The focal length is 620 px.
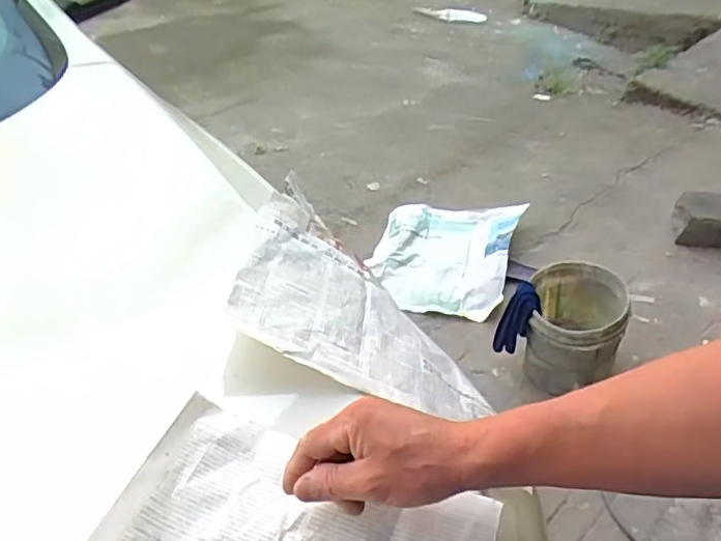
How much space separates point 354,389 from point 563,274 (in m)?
1.232

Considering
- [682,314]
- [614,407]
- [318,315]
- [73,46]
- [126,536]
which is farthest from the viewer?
[682,314]

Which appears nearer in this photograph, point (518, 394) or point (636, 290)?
point (518, 394)

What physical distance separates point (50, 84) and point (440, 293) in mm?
1324

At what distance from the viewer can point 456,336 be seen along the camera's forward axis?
1.741 metres

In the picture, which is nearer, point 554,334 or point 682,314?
point 554,334

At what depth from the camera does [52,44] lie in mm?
947

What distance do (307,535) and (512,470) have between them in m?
0.165

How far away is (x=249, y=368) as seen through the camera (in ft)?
1.821

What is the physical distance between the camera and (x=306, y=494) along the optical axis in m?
0.415

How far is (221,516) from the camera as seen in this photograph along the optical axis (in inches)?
18.03

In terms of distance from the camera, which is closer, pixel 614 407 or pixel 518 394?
pixel 614 407

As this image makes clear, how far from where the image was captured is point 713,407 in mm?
362

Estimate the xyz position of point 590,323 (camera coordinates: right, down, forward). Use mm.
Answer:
(656, 152, 1732)

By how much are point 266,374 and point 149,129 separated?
0.479 meters

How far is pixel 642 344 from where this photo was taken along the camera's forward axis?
68.55 inches

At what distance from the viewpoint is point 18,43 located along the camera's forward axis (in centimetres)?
95.4

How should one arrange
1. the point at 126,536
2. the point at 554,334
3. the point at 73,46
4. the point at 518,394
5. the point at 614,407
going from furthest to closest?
the point at 518,394, the point at 554,334, the point at 73,46, the point at 126,536, the point at 614,407

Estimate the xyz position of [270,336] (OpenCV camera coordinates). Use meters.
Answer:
(-0.080, 0.059, 0.557)

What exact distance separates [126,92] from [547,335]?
1.068 m

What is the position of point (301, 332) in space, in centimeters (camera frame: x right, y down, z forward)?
(-5.5, 5.8, 58.1)

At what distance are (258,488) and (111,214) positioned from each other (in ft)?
2.243

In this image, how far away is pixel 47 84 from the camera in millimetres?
927
